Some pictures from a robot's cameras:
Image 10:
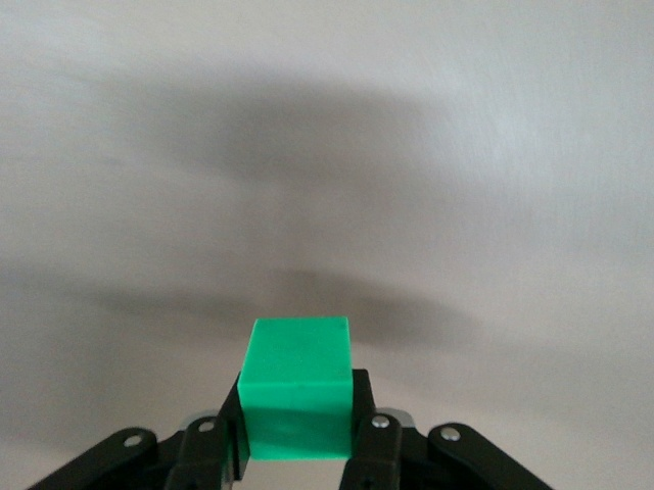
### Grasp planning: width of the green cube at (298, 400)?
3.6 centimeters

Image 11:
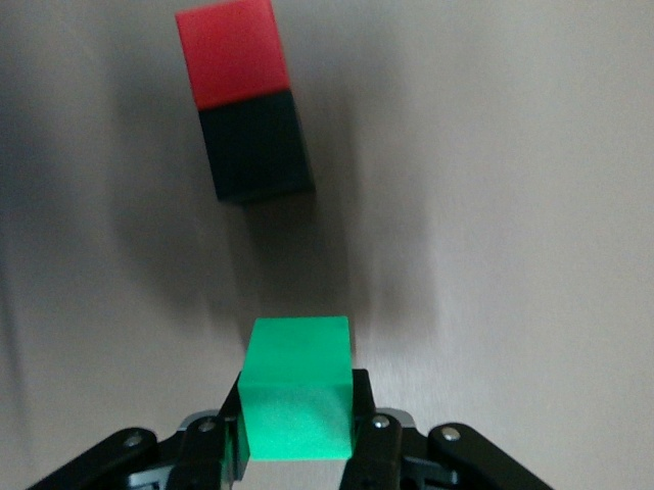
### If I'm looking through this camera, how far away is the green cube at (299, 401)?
12.4 centimeters

